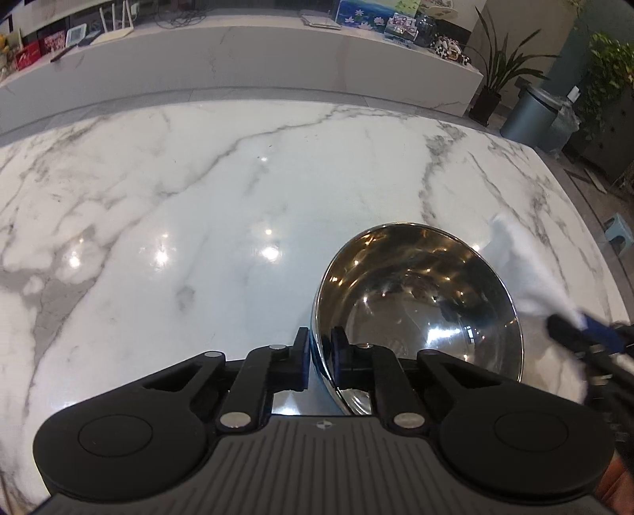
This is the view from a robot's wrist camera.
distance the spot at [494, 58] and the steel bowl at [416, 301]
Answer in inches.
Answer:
69
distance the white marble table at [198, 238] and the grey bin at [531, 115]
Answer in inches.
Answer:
72
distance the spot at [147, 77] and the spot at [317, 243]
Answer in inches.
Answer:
50
